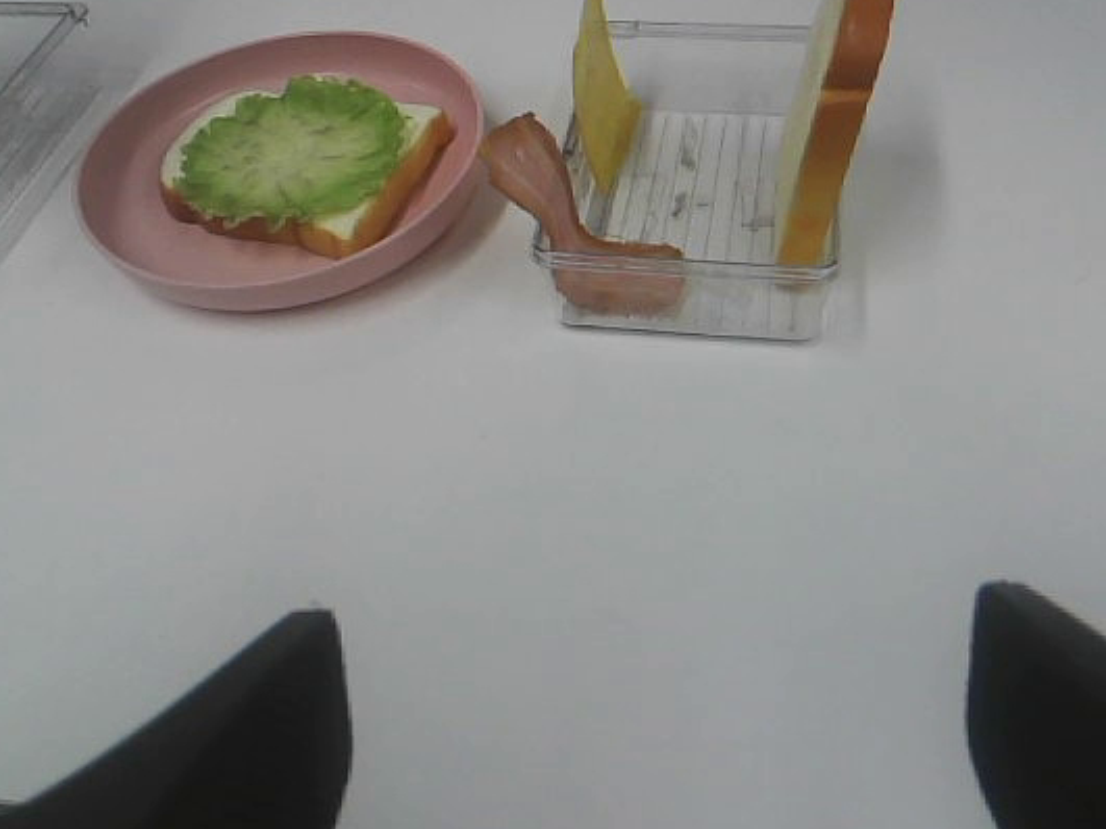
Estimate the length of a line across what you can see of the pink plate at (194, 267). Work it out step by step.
Actual size ~ 19.9 cm
Opposite edges: (81, 222), (482, 122)
Size in pixels = sqrt((482 - 81)**2 + (222 - 122)**2) = 413 px
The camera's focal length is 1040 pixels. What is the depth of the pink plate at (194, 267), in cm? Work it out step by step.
Depth = focal length * actual size / size in pixels = 1040 * 19.9 / 413 = 50.1 cm
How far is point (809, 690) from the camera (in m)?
0.364
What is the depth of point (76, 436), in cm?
45.3
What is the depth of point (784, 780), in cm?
34.4
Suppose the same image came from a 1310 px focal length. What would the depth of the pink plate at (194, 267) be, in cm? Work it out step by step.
Depth = focal length * actual size / size in pixels = 1310 * 19.9 / 413 = 63.1 cm
